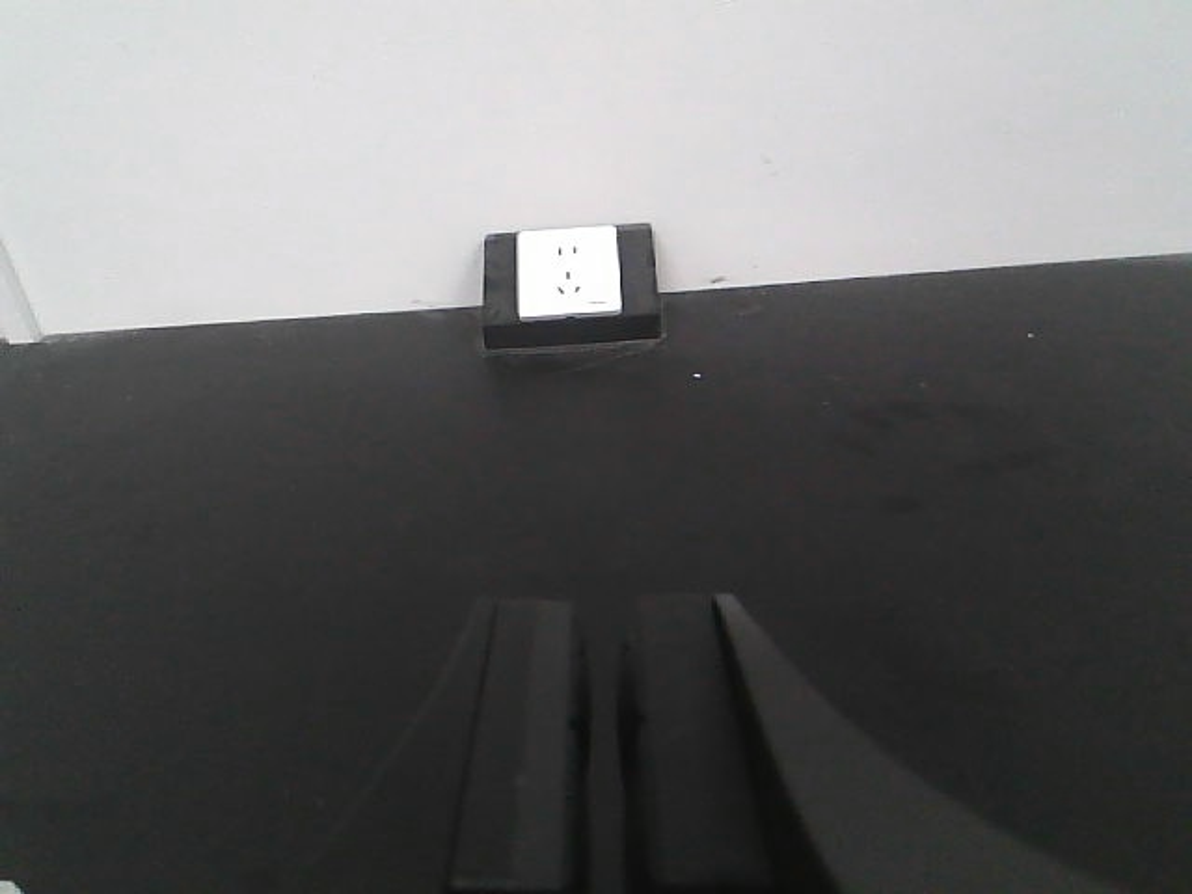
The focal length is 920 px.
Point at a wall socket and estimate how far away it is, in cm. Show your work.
Location: (568, 269)
Endpoints: (519, 276), (619, 269)
Apparent span = sqrt((619 - 519)^2 + (276 - 269)^2) = 100 px
Physical span ≈ 8.4 cm
Distance from the camera = focal length * physical span / apparent span = 920 * 8.4 / 100 = 77.3 cm
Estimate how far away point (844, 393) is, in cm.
66.4
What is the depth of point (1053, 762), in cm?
40.4
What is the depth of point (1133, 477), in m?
0.560
